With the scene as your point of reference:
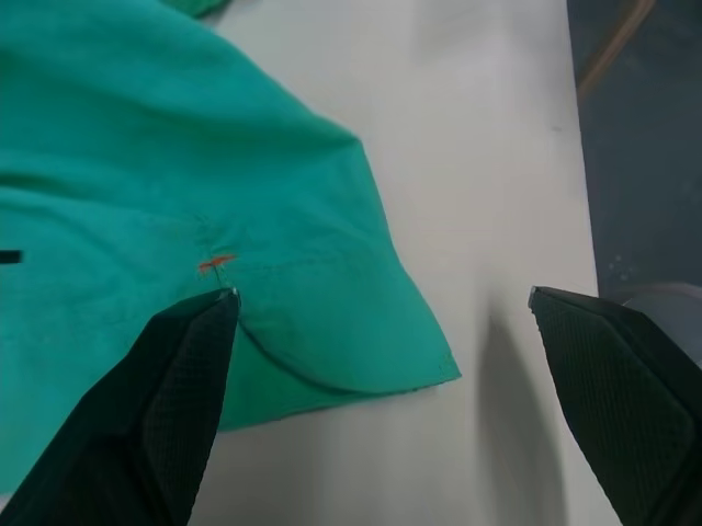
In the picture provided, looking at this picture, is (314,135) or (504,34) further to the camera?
(504,34)

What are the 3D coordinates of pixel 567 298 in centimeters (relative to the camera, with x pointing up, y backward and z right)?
(-0.7, -8.9, 4.4)

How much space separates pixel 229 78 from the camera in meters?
0.11

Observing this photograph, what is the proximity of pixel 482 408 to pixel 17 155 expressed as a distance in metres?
0.14

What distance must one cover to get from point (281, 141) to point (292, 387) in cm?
6.6

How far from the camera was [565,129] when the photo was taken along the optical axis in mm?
155

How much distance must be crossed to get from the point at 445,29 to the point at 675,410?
0.535ft

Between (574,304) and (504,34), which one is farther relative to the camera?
(504,34)

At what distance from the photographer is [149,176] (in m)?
0.12

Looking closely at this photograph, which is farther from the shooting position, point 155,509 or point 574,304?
point 574,304

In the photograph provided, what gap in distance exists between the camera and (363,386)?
0.330 feet

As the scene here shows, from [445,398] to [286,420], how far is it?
3.9 centimetres

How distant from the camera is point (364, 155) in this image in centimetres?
12.7

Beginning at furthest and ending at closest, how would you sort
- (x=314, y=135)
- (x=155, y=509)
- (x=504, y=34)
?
(x=504, y=34)
(x=314, y=135)
(x=155, y=509)

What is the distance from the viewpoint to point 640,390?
65mm

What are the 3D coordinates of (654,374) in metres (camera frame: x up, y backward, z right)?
(-0.016, -0.063, 0.044)

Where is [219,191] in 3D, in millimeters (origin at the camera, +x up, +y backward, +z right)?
(21, -121, -37)

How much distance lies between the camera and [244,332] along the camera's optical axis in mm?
107

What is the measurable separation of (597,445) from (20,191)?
14.7 cm

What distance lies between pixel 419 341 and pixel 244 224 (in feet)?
0.18

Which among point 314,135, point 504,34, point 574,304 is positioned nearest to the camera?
point 574,304

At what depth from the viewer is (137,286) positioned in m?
0.11

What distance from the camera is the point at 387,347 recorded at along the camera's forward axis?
0.343 ft
